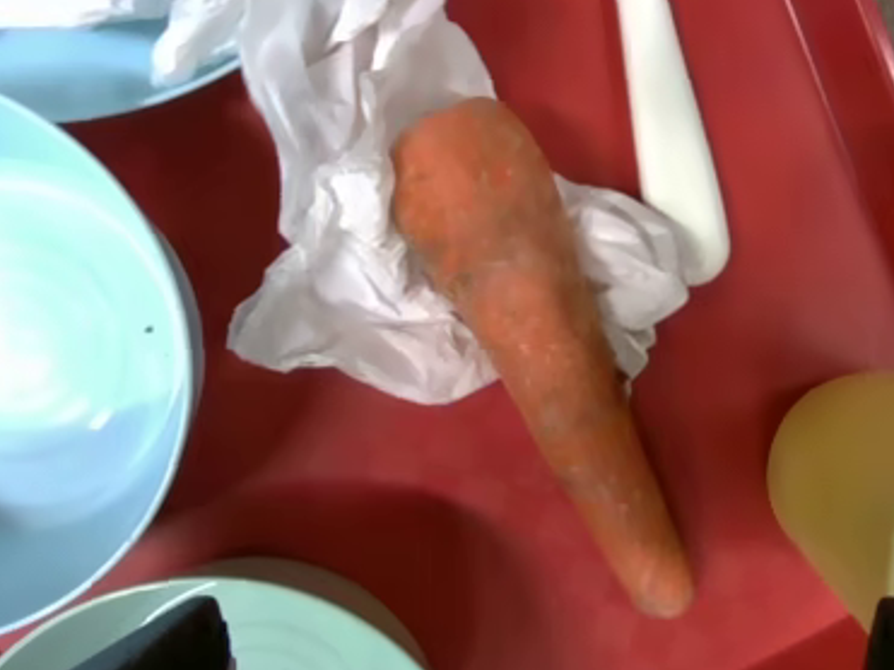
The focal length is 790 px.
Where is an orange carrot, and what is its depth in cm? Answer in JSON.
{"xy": [543, 338], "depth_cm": 18.4}
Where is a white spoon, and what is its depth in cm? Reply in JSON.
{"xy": [663, 92], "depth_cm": 20.7}
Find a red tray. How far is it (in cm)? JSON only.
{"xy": [842, 239], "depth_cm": 22.2}
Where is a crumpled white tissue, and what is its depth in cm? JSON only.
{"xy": [350, 167], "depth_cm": 17.3}
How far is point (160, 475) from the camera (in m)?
0.176
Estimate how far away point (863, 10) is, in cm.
20.3
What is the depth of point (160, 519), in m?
0.209
